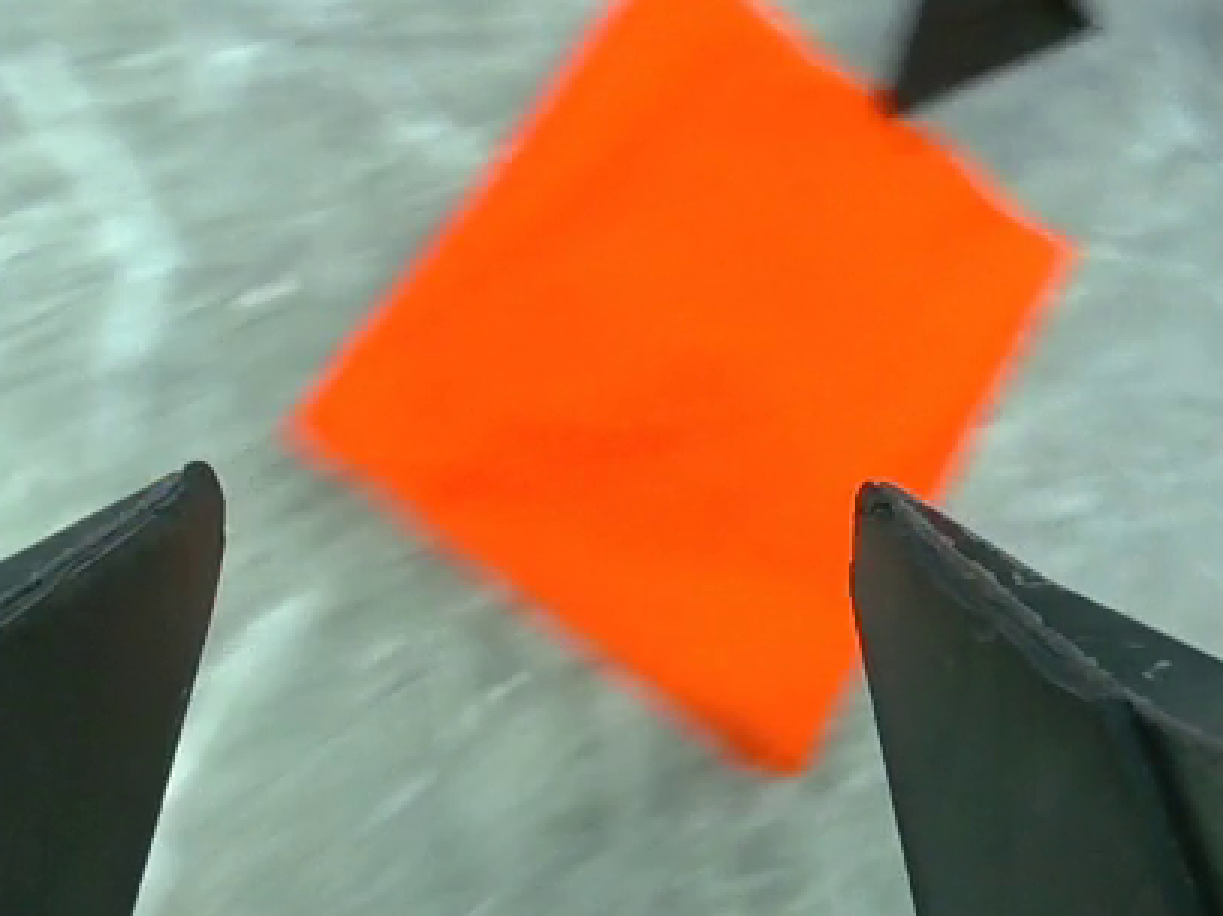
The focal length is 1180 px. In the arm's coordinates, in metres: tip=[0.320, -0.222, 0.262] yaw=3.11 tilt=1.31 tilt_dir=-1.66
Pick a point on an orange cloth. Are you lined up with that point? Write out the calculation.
Orange cloth: at (727, 296)
Spot straight below the gripper: (379, 732)
Error right in the image ≈ 0.116 m
Error up in the image ≈ 0.163 m
Image right, in the arm's axes = (cos(yaw), sin(yaw)) = (cos(3.11), sin(3.11)) = (-1.000, 0.032)
Image up, in the arm's axes = (-sin(yaw), cos(yaw)) = (-0.032, -1.000)
Move = error right × image right + error up × image up = 0.116 × (-1.000, 0.032) + 0.163 × (-0.032, -1.000) = (-0.121, -0.159) m
Target = tip + move = (0.320, -0.222) + (-0.121, -0.159) = (0.199, -0.381) m
Length of the move = √((-0.121)² + (-0.159)²) = 0.200 m
Lined up (within 0.02 m)? 0.200 ≥ 0.02, so no
